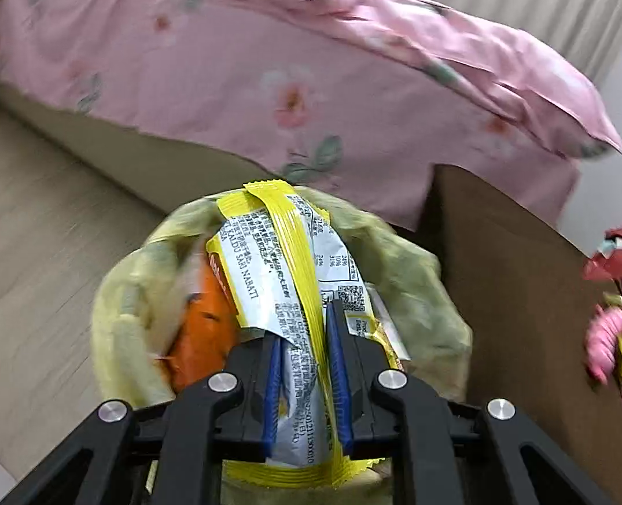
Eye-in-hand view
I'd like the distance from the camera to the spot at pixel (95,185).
~0.84 m
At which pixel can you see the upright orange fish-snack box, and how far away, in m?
Not visible
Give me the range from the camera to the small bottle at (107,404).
Not in view
